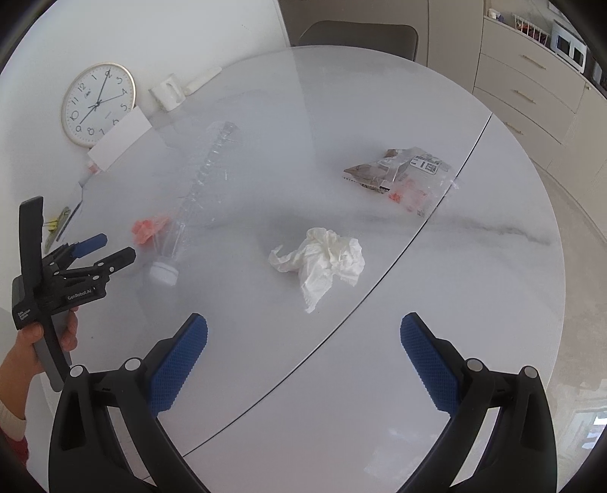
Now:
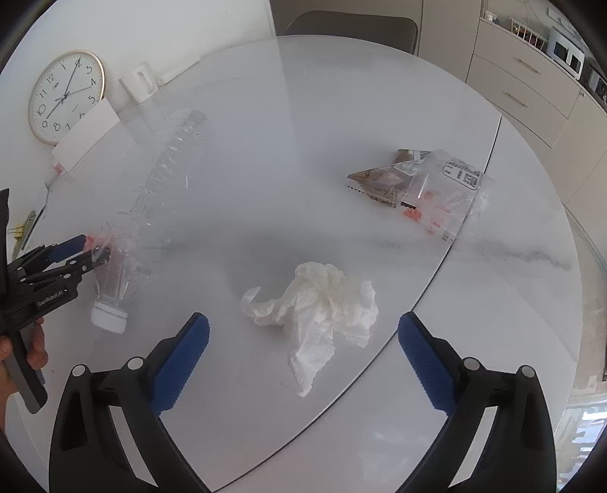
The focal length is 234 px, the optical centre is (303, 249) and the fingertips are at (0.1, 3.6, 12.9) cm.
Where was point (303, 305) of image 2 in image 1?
[311, 252]
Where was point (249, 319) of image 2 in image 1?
[273, 268]
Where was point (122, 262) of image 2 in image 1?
[178, 232]
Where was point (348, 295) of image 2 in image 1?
[342, 247]
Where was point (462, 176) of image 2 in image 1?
[424, 166]
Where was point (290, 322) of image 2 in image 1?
[302, 265]
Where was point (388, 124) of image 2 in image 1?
[383, 128]
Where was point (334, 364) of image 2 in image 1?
[333, 295]
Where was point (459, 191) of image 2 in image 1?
[432, 179]
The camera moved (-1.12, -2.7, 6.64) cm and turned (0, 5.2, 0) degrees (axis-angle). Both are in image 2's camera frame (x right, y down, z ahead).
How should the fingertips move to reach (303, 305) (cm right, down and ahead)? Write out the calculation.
In image 1: (311, 252)
Lens distortion: small
Without the rotation = (311, 252) rotated by (0, -5.2, 0) degrees = (290, 252)
Disparity in y = 252 - 305 = -53 px
Pixels from centre = 252 - 249 = 3 px
Depth = (focal length · move down - pixels from centre · move ahead) / disparity = (234 · (-2.7) - 3 · 6.64) / (-53) = (-631.8 - 19.92) / (-53) = -651.72 / (-53) = 12.3 cm
Right of the camera = (x - centre x) · depth / focal length = (303 - 303) · 12.3 / 234 = 0.0 cm
Down from the camera = (y - centre y) · depth / focal length = (305 - 249) · 12.3 / 234 = 2.9 cm
From the fingertips = (right, down, depth) - fingertips = (0.0, 2.9, 12.3) - (0.1, 3.6, 12.9) = (-0.1, -0.7, -0.6) cm
Between the fingers? yes
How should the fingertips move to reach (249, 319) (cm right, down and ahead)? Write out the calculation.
In image 1: (273, 268)
Lens distortion: small
Without the rotation = (273, 268) rotated by (0, -5.2, 0) degrees = (251, 268)
Disparity in y = 268 - 319 = -51 px
Pixels from centre = 268 - 249 = 19 px
Depth = (focal length · move down - pixels from centre · move ahead) / disparity = (234 · (-2.7) - 19 · 6.64) / (-51) = (-631.8 - 126.16) / (-51) = -757.96 / (-51) = 14.9 cm
Right of the camera ≈ -3.6 cm
Down from the camera ≈ 4.7 cm
From the fingertips = (right, down, depth) - fingertips = (-3.6, 4.7, 14.9) - (0.1, 3.6, 12.9) = (-3.7, 1.1, 2.0) cm
Between the fingers? no
